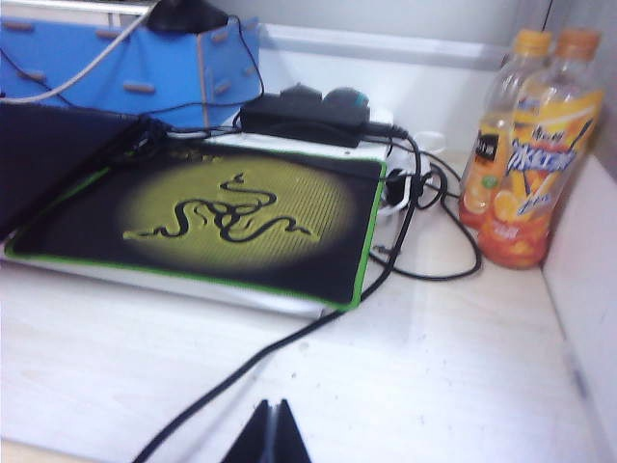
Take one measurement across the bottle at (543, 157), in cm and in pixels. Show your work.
True size ≈ 21.9 cm
Edges: (512, 266), (580, 29)
Size in pixels = √((580 - 512)² + (266 - 29)²) = 247 px
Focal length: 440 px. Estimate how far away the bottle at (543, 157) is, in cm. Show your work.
Distance from the camera = focal length × true size / size in pixels = 440 × 21.9 / 247 = 39.0 cm
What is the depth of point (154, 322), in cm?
36.8
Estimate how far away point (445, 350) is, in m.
0.355
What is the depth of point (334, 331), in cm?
36.8
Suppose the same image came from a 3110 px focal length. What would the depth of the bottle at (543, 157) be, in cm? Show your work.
Distance from the camera = focal length × true size / size in pixels = 3110 × 21.9 / 247 = 275.7 cm
